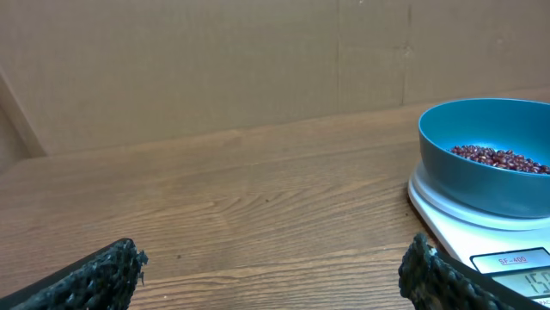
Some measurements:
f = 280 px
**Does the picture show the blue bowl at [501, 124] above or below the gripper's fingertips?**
above

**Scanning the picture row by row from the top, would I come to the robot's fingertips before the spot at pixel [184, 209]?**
no

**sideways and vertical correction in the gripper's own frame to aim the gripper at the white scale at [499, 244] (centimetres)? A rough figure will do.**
21 centimetres right / 11 centimetres down

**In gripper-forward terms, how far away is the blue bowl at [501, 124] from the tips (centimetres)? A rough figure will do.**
25 centimetres

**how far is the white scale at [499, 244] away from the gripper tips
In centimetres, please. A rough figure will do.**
27 centimetres

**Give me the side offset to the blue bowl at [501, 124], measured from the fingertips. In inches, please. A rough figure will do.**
11 inches right

